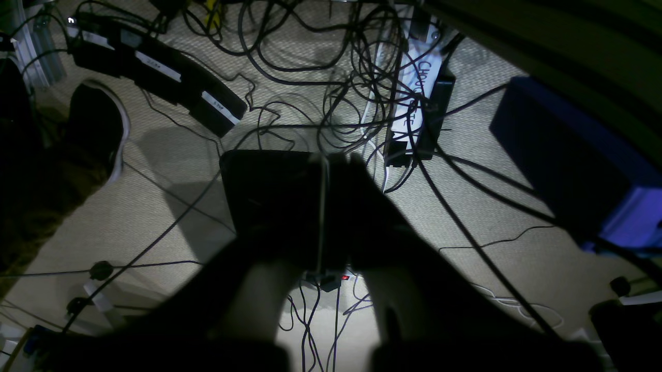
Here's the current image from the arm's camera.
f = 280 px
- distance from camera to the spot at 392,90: 61.1 cm.
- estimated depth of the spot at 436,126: 64.4 cm.
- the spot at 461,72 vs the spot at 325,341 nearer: The spot at 461,72.
